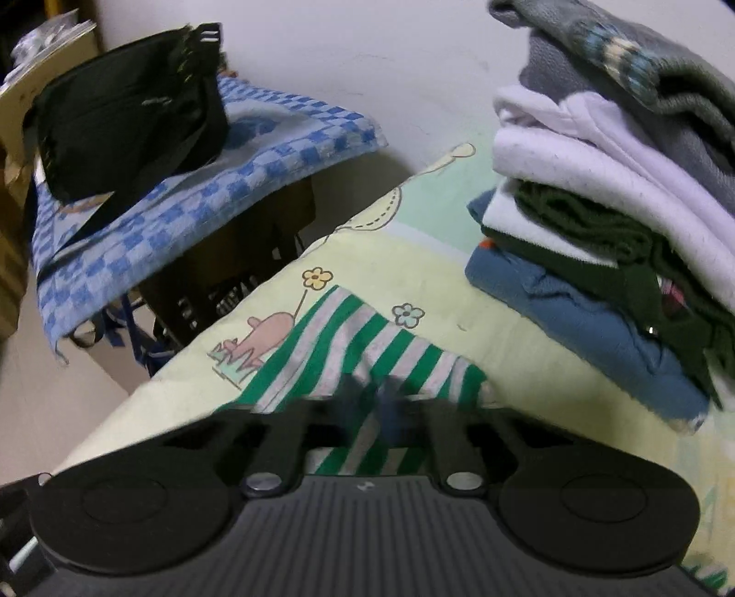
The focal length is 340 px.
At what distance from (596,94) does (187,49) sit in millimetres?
316

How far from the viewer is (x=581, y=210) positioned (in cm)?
12.1

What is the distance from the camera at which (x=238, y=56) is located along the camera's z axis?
528mm

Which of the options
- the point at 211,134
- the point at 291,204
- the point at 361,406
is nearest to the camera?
the point at 361,406

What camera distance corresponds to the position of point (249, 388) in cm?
16.0

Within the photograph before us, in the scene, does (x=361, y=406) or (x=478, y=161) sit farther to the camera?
(x=478, y=161)

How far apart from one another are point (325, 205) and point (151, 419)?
48.7 centimetres

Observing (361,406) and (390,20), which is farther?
(390,20)

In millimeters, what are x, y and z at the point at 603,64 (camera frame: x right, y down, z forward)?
(92, -90, 83)

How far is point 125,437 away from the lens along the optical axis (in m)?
0.142

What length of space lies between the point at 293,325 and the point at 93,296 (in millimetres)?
192

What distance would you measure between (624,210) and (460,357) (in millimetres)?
112

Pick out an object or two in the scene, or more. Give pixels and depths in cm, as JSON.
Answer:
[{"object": "dark crate", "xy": [239, 276], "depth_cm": 46.6}, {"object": "pale yellow cartoon bedsheet", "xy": [414, 257], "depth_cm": 22.1}, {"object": "blue checked cloth", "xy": [184, 207], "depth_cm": 27.5}, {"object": "black bag", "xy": [124, 106], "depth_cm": 22.8}]

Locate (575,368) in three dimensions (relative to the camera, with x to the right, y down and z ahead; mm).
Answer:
(126, 42, 175)

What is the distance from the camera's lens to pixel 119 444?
139mm

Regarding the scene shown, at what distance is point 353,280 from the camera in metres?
0.208

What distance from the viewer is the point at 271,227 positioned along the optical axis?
1.536 feet

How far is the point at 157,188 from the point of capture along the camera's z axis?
289mm
